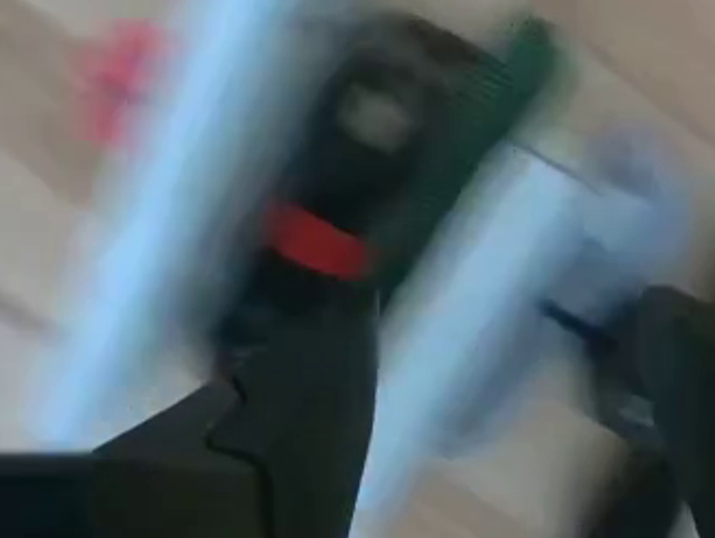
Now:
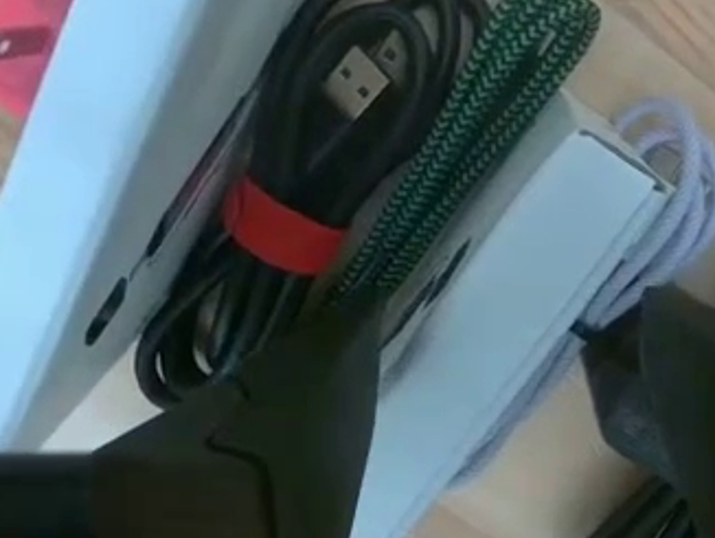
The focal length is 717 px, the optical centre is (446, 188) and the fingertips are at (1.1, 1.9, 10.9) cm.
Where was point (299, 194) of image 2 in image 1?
[327, 212]
